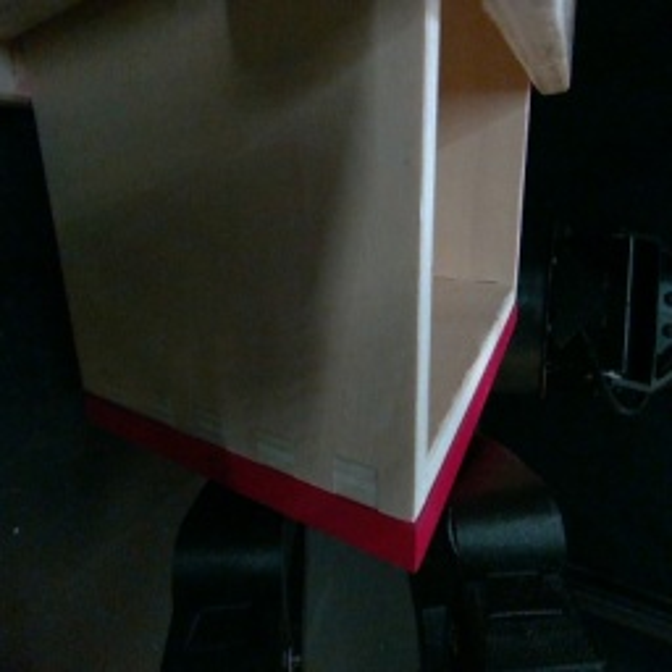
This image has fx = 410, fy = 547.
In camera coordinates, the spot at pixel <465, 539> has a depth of 71 mm.
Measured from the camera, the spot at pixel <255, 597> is 69 mm away.
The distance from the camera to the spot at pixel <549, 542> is 72 mm.
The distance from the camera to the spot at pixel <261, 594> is 69 mm.
